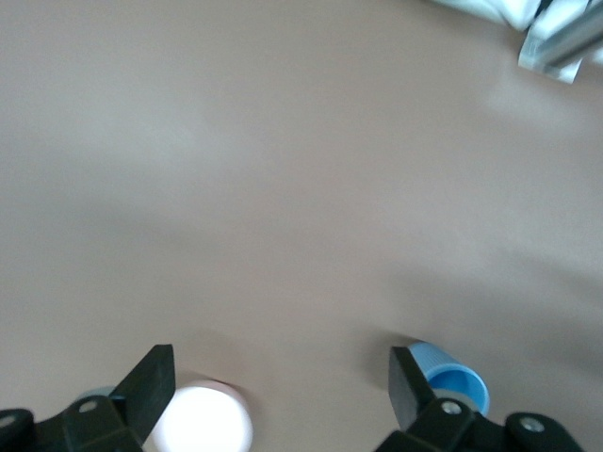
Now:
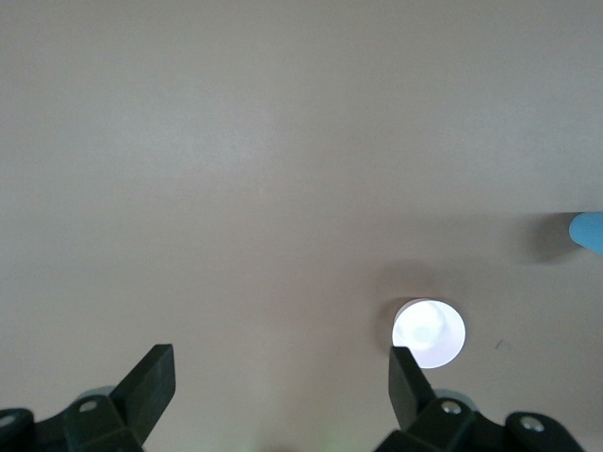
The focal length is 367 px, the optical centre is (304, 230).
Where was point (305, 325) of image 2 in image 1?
[71, 367]
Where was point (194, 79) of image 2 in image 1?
[26, 37]
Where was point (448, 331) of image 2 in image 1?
[230, 430]
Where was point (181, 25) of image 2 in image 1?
out of view
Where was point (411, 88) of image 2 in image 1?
[269, 134]
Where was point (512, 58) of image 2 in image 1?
[390, 141]
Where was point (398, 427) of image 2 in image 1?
on the gripper
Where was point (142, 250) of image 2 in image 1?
out of view
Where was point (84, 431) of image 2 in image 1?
on the gripper
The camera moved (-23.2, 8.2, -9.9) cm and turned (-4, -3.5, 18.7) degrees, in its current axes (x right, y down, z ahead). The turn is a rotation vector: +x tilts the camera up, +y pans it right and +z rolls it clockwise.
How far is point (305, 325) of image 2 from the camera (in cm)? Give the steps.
In image 1: (71, 367)
Lens distortion: small
Without the rotation = (71, 367) rotated by (4, 3.5, -18.7) degrees = (155, 394)
Disparity in x = 155 - 305 = -150 px
Pixels from centre = 155 - 304 = -149 px
Depth = (focal length * move right - pixels from centre * move ahead) / disparity = (367 * (-23.2) - (-149) * (-9.9)) / (-150) = (-8514.4 - 1475.1) / (-150) = -9989.5 / (-150) = 66.6 cm
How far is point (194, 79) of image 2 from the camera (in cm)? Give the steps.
In image 1: (26, 37)
Lens distortion: small
Without the rotation = (26, 37) rotated by (4, 3.5, -18.7) degrees = (3, 110)
Disparity in x = 3 - 194 = -191 px
Pixels from centre = 3 - 304 = -301 px
Depth = (focal length * move right - pixels from centre * move ahead) / disparity = (367 * (-23.2) - (-301) * (-9.9)) / (-191) = (-8514.4 - 2979.9) / (-191) = -11494.3 / (-191) = 60.2 cm
